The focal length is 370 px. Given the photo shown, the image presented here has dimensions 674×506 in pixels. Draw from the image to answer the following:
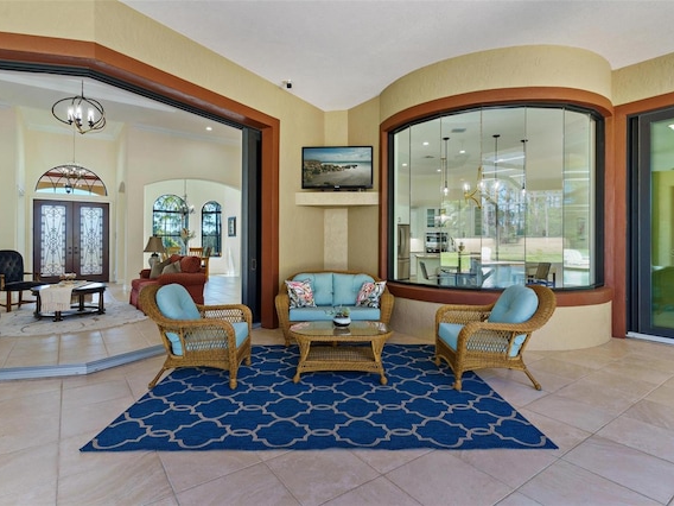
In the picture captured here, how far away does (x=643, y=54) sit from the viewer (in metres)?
4.67

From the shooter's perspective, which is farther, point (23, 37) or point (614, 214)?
point (614, 214)

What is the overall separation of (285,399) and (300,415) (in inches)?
12.6

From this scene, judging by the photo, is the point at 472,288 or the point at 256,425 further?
the point at 472,288

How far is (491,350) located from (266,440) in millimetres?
2185

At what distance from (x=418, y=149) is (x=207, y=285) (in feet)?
25.0

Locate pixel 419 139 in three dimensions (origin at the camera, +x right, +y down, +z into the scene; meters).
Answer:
(1.34, -1.85, 6.05)

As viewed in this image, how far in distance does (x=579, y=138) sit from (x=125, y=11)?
584cm

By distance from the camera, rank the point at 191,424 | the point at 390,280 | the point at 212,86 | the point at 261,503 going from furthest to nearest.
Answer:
the point at 390,280
the point at 212,86
the point at 191,424
the point at 261,503

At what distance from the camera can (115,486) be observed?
1998 millimetres

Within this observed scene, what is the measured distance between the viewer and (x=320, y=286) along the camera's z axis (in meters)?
5.32

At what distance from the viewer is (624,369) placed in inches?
153

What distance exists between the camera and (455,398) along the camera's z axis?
3170mm

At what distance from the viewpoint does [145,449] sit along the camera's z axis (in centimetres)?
234

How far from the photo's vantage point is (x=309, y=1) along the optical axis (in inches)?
142

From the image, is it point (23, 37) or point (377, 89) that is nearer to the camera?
point (23, 37)

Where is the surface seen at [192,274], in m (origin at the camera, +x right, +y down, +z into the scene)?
(-2.60, 0.40, 6.64)

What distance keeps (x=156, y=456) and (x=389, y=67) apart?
4973 mm

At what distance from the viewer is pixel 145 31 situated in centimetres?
383

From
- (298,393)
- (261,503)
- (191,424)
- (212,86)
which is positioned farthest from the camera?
(212,86)

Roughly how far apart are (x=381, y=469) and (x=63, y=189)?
40.8ft

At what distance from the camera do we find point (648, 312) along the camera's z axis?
5026 mm

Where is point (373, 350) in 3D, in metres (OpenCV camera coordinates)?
(0.34, 0.93, 3.52)
